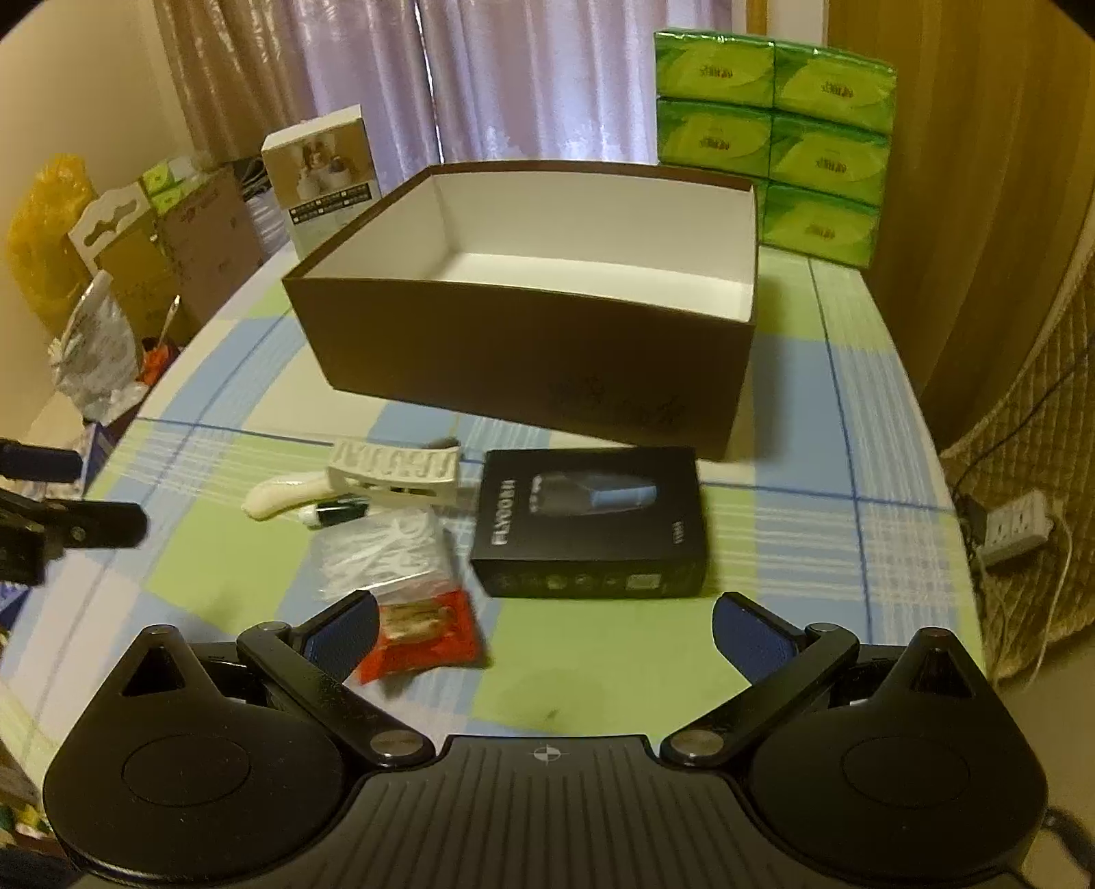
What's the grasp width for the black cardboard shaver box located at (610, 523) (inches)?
About 3.4 in.
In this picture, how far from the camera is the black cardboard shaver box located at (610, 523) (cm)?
About 26.9 cm.
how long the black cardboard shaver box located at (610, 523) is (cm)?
About 12.3 cm.
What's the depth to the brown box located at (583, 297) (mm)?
About 270 mm.
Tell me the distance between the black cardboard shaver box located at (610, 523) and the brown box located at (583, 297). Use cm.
About 12.4 cm.
